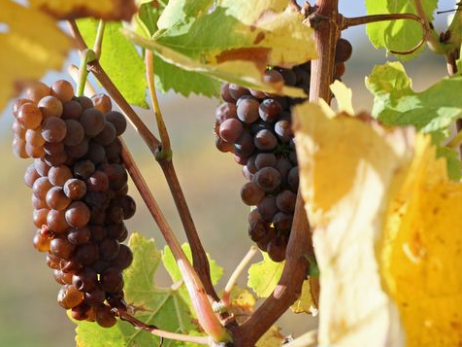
The grape stem at <163, 164> — real length?
A: 195mm B: 281mm C: 135mm
Answer: A: 195mm
How wide is the grape stem at <163, 164> from the gripper's point of view?
Answer: 8mm
wondering how long the grape bunch at <77, 194> is
A: 325mm B: 688mm C: 154mm D: 1454mm
Answer: C: 154mm
For the log: distance between the leaf stem at <179, 256> and the grape leaf at <229, 29>?
A: 234mm B: 45mm C: 78mm D: 135mm
Answer: D: 135mm
